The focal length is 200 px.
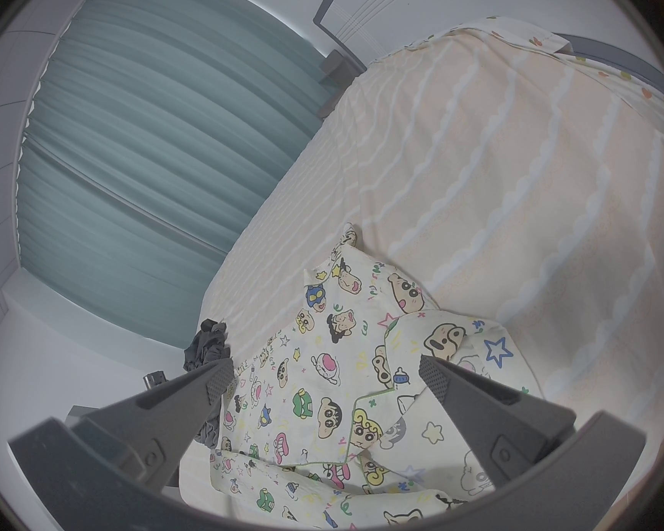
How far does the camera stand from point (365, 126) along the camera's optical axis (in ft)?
1.460

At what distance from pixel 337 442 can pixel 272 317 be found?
12.39 inches

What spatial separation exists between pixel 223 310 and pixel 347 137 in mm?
863

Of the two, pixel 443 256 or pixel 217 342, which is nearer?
pixel 443 256

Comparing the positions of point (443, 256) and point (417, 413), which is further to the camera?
point (443, 256)

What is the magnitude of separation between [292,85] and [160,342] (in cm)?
300.5

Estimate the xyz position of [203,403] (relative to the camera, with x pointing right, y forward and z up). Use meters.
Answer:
(-0.051, 0.061, -0.056)

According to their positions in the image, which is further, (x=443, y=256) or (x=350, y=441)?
(x=443, y=256)

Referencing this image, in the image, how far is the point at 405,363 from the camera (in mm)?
176

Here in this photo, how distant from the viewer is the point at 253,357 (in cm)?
42.4

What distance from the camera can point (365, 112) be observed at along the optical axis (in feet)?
1.482

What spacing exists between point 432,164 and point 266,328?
0.476 m

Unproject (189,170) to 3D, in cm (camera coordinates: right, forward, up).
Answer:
(-102.2, 113.1, 68.4)

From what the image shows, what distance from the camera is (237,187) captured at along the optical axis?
1.336 m

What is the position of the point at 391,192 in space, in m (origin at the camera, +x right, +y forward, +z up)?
(0.103, 0.325, 0.126)

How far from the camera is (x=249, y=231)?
1.091 metres

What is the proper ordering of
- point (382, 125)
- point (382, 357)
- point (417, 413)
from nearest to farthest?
point (417, 413) → point (382, 357) → point (382, 125)

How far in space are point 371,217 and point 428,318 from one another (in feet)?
0.674

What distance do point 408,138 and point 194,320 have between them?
2455mm

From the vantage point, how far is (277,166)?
1.347 metres

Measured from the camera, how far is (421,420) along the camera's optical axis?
0.154 metres

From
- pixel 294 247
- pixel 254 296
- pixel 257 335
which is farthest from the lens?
pixel 254 296

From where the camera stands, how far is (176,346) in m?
1.997
